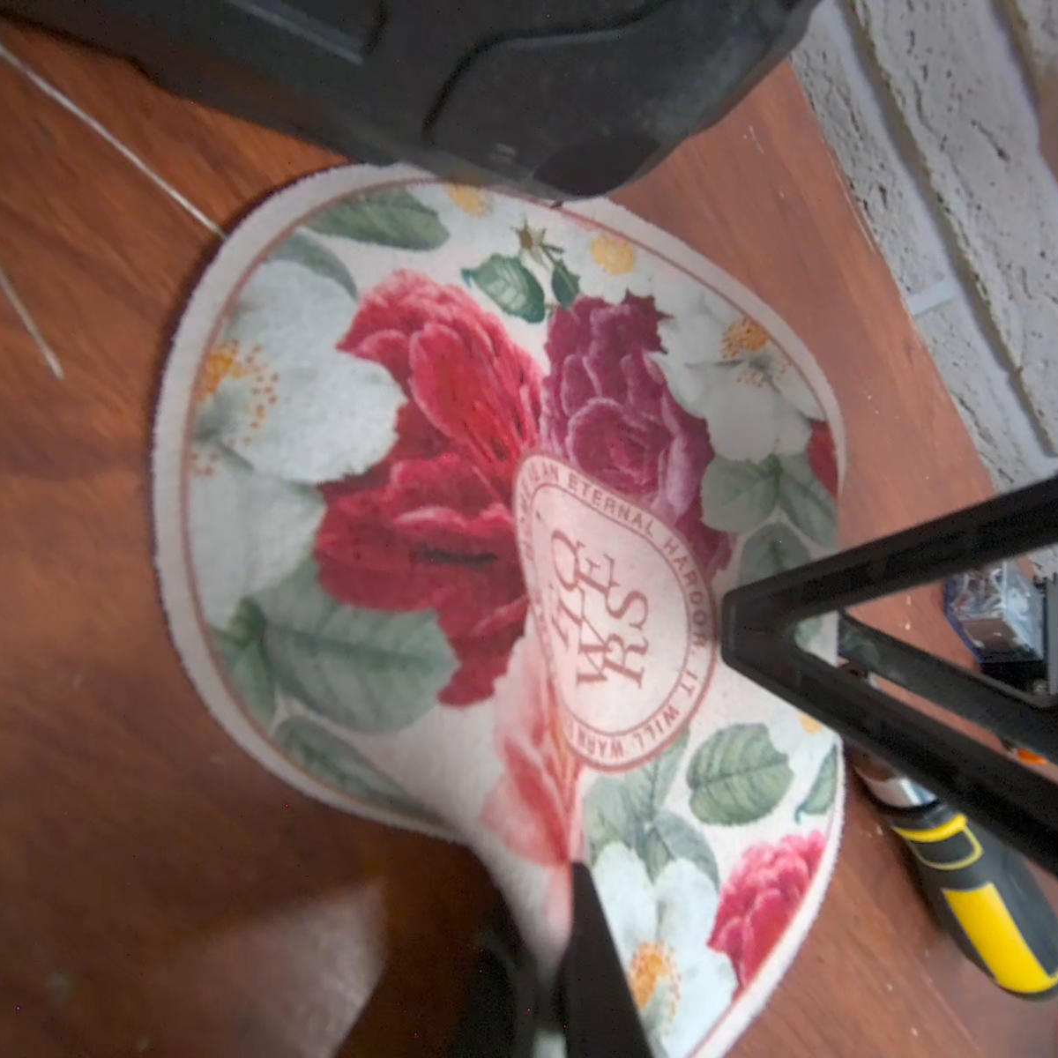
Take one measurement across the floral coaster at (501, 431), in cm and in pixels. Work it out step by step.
True size ≈ 16.0 cm
Edge pixels: (192, 297), (841, 773)
Size in pixels = √((841 - 192)² + (773 - 297)²) = 805 px
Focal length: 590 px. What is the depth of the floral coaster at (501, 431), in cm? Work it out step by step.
Distance from the camera = focal length · true size / size in pixels = 590 · 16.0 / 805 = 11.7 cm
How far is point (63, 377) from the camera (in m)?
0.076
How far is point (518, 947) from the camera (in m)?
0.072
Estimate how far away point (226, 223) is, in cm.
9.1
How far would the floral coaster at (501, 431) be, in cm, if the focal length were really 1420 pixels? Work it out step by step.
Distance from the camera = focal length · true size / size in pixels = 1420 · 16.0 / 805 = 28.2 cm
